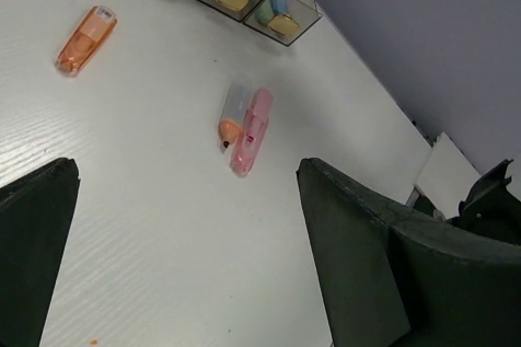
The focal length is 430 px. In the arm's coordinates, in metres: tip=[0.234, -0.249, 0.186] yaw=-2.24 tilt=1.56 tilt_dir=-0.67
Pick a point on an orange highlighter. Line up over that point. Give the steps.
Orange highlighter: at (240, 91)
Where the gripper would land: (48, 294)
Error right in the image ≈ 0.153 m
Error up in the image ≈ 0.235 m
Image right, in the arm's axes = (cos(yaw), sin(yaw)) = (cos(-2.24), sin(-2.24)) = (-0.620, -0.784)
Image up, in the arm's axes = (-sin(yaw), cos(yaw)) = (0.784, -0.620)
Move = error right × image right + error up × image up = 0.153 × (-0.620, -0.784) + 0.235 × (0.784, -0.620) = (0.089, -0.266) m
Target = tip + move = (0.234, -0.249) + (0.089, -0.266) = (0.323, -0.515) m
Length of the move = √(0.089² + (-0.266)²) = 0.280 m
Lined up before the move (within 0.02 m)? 0.280 ≥ 0.02, so no
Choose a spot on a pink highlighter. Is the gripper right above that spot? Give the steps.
Pink highlighter: at (255, 126)
Where the gripper would land: (48, 294)
Error right in the image ≈ 0.167 m
Error up in the image ≈ 0.189 m
Image right, in the arm's axes = (cos(yaw), sin(yaw)) = (cos(-2.24), sin(-2.24)) = (-0.620, -0.784)
Image up, in the arm's axes = (-sin(yaw), cos(yaw)) = (0.784, -0.620)
Move = error right × image right + error up × image up = 0.167 × (-0.620, -0.784) + 0.189 × (0.784, -0.620) = (0.045, -0.248) m
Target = tip + move = (0.234, -0.249) + (0.045, -0.248) = (0.279, -0.497) m
Length of the move = √(0.045² + (-0.248)²) = 0.252 m
Lined up (within 0.02 m)? 0.252 ≥ 0.02, so no
